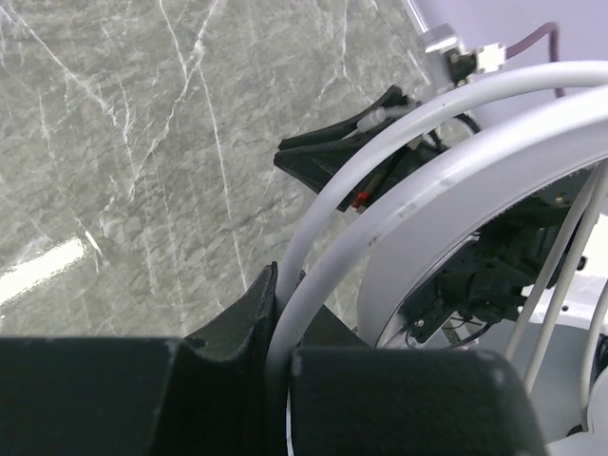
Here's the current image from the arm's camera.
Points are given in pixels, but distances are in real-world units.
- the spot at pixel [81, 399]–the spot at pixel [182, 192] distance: 44 cm.
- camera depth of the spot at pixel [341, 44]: 57 cm.
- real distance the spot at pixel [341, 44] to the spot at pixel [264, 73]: 14 cm.
